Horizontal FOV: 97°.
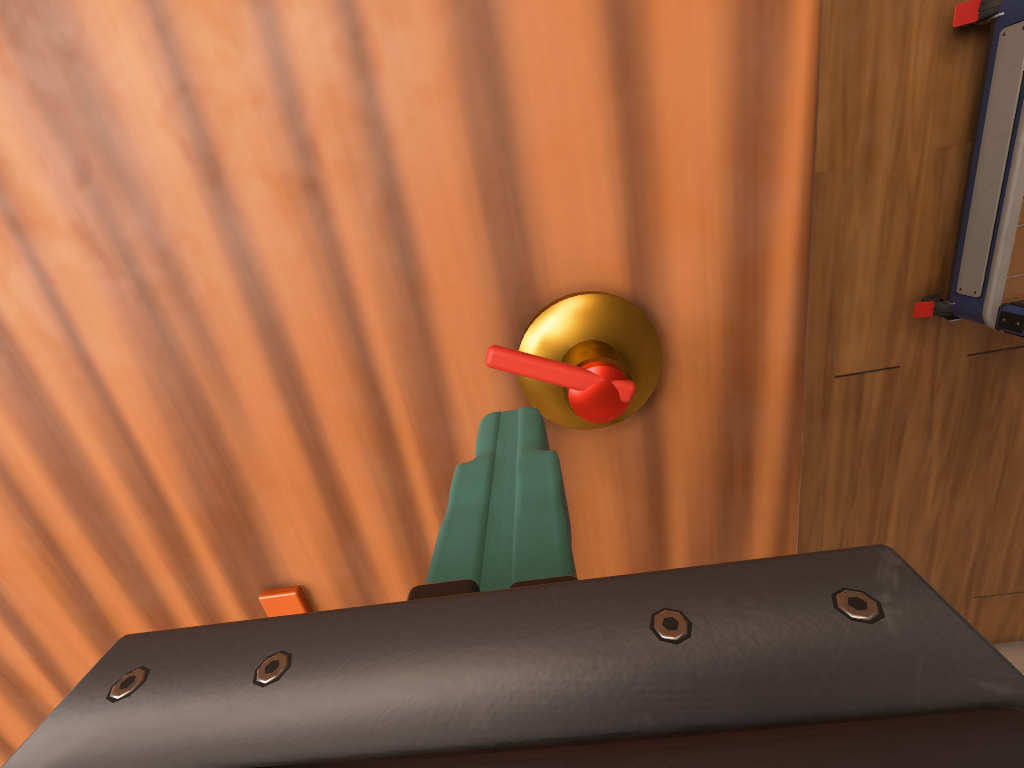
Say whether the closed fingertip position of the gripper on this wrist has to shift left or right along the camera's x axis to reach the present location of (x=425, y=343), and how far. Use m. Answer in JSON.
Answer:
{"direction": "left", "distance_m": 0.048}

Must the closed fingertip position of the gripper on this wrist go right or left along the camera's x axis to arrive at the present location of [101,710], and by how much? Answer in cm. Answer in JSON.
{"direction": "left", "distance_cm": 5.3}

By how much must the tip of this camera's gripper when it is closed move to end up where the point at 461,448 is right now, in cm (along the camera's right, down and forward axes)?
(-3.1, 2.1, 11.8)

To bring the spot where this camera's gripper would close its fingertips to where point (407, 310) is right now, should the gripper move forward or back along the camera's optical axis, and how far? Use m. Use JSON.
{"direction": "forward", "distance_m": 0.087}

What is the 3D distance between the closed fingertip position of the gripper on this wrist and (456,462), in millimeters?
130

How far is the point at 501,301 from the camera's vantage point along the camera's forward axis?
0.236 metres

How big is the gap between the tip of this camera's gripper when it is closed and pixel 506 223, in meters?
0.118

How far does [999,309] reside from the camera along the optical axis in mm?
807

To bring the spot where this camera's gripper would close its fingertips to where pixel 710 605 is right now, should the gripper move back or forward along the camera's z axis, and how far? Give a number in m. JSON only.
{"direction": "back", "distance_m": 0.097}

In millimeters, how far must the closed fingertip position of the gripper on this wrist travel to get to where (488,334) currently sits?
102

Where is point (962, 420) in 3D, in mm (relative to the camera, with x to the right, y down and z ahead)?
(1061, 86, 1069)

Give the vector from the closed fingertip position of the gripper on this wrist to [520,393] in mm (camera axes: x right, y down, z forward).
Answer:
(4, -12, 103)

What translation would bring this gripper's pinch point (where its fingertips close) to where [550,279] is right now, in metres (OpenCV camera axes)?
(0.018, -0.070, 0.079)

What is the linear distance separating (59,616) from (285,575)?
0.598 feet

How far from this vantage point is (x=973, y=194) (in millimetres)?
803

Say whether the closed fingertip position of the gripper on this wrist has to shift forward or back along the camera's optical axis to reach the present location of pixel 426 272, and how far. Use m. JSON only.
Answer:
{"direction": "forward", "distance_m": 0.079}

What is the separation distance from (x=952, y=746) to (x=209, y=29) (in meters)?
0.292

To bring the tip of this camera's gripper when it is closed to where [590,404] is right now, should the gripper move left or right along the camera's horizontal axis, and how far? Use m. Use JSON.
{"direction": "right", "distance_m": 0.034}

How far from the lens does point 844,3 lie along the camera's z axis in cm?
77.9

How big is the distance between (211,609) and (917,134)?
127.4 centimetres
